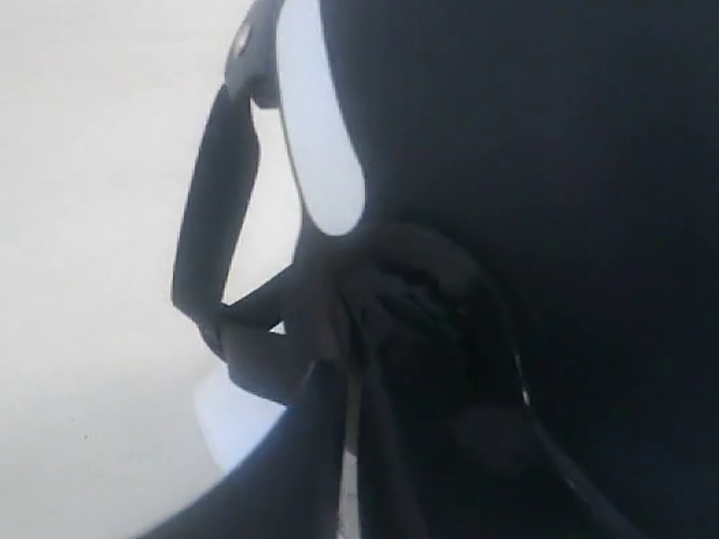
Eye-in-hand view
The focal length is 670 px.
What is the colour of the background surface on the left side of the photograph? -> Pale off-white
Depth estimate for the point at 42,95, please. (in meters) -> 0.52 m
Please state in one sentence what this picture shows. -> The picture shows a close view of a large dark object with dark strap-like pieces and a rounded white strip, set against a pale surface.
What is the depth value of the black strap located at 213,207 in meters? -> 0.23 m
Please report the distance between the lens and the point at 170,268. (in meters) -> 0.48 m
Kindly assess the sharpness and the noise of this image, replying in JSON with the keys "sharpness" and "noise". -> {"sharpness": "soft, with blurred areas towards the bottom", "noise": "some visible grain"}
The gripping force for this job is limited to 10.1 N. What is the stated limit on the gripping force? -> 10.1 N
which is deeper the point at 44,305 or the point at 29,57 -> The point at 29,57
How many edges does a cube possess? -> Twelve edges
